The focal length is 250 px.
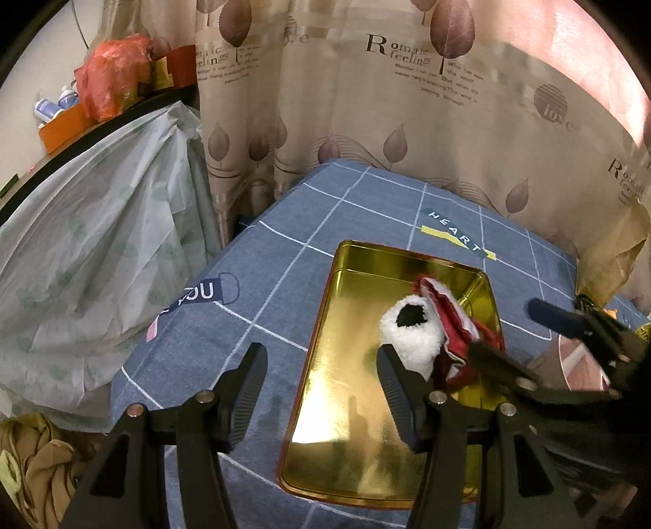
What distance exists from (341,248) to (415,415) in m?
0.201

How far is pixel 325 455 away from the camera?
165 millimetres

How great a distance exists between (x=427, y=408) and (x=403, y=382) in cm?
1.6

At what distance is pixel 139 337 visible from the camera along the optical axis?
1.838 ft

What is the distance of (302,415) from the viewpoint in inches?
7.35

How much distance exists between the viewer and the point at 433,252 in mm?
329

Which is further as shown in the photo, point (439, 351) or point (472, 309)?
point (472, 309)

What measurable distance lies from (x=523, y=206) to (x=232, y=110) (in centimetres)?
64.9

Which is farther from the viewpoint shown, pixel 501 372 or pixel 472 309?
pixel 472 309

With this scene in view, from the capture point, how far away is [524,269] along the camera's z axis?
1.045 ft

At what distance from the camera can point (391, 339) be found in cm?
19.2

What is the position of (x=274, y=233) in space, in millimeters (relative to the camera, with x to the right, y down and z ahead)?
(-61, -61, 321)

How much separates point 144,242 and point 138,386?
1.485 ft

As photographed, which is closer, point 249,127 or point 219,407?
point 219,407

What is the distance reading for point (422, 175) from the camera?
0.457 metres

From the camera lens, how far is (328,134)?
492mm

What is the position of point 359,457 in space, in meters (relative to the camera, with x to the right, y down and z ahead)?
(0.031, 0.144, 0.164)

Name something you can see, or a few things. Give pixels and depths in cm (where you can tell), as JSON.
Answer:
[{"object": "orange bag", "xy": [114, 90]}, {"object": "gold metal tray", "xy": [358, 411], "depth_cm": 19.1}, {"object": "brown paper bag", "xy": [614, 252]}, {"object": "beige leaf-print curtain", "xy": [407, 122], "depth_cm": 39.0}]
